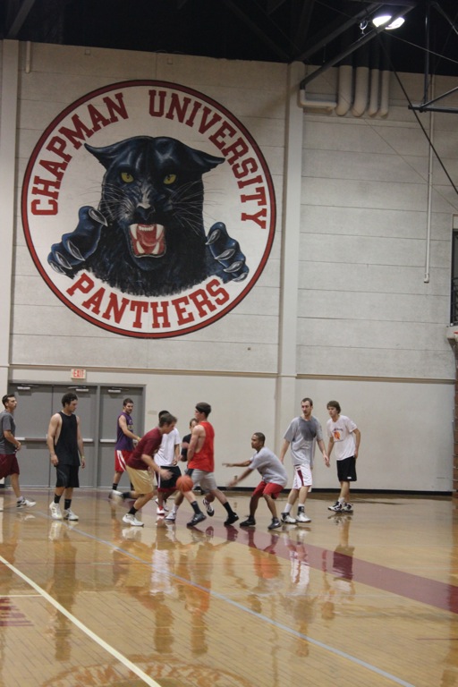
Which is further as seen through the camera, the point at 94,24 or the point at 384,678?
the point at 94,24

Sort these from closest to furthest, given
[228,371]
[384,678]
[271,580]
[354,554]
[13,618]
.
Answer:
1. [384,678]
2. [13,618]
3. [271,580]
4. [354,554]
5. [228,371]

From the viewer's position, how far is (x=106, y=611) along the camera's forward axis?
8430mm

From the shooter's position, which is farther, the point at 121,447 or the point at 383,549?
the point at 121,447

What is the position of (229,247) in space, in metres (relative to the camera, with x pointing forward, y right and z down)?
(24.17, 0.01, -2.34)

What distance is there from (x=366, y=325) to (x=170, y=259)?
16.8 ft

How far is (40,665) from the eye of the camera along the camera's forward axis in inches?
259

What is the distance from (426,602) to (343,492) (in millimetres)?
8803

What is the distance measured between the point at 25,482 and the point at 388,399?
908cm

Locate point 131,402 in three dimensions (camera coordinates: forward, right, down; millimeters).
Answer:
(19844, -1959, 1172)

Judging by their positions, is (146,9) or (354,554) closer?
(354,554)

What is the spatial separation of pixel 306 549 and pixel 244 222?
12.7m

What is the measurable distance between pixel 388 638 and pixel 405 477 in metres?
17.2

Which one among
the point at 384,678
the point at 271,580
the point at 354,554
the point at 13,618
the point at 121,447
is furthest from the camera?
the point at 121,447

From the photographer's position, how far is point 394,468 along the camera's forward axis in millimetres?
24703

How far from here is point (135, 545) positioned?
41.9 ft

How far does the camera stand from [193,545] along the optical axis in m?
12.9

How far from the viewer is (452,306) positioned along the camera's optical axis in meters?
25.3

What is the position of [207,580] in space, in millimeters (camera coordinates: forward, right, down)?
(10156, -224, 2431)

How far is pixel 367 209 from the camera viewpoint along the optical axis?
24.8m

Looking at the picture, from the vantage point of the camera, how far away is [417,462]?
24.8 meters

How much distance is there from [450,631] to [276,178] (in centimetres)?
1745

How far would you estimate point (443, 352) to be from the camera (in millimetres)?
25000
